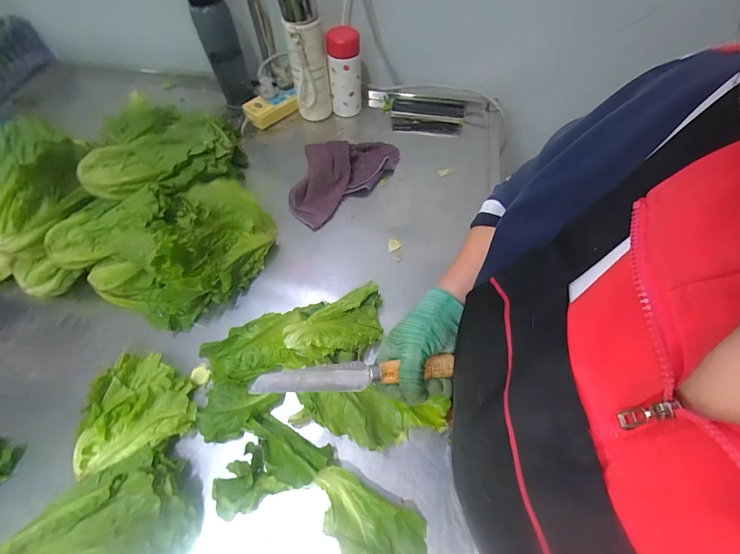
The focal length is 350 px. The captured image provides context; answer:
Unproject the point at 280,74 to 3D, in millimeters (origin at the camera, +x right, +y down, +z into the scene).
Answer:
(-205, -465, 797)

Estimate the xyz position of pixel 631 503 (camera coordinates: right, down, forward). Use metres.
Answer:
(0.131, 0.113, 0.174)

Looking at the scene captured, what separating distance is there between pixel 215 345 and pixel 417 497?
0.31 m

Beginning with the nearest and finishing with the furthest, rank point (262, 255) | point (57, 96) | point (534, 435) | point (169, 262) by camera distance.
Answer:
point (534, 435)
point (169, 262)
point (262, 255)
point (57, 96)

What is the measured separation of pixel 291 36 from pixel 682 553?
791mm

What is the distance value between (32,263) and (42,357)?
0.450ft

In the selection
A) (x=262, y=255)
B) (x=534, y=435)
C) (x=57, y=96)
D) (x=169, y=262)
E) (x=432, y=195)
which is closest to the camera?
(x=534, y=435)

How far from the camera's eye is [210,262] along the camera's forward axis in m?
0.49

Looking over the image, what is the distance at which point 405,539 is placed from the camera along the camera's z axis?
0.37 m

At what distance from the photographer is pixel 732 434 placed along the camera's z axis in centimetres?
13.1

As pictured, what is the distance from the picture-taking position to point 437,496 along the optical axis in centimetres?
40.5

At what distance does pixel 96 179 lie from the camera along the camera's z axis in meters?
0.50

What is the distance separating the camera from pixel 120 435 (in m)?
0.42

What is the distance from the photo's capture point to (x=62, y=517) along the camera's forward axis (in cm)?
34.9

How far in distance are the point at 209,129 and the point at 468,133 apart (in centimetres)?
53.4

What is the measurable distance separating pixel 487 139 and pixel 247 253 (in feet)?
1.86

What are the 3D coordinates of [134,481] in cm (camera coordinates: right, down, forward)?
(-24.4, 21.2, 36.0)

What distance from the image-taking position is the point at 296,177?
0.83 meters

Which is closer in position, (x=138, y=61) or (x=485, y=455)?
(x=485, y=455)

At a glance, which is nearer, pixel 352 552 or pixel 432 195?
pixel 352 552

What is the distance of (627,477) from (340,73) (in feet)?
2.55

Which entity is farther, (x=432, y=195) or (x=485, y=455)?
(x=432, y=195)

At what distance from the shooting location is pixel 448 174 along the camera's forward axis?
0.70 metres
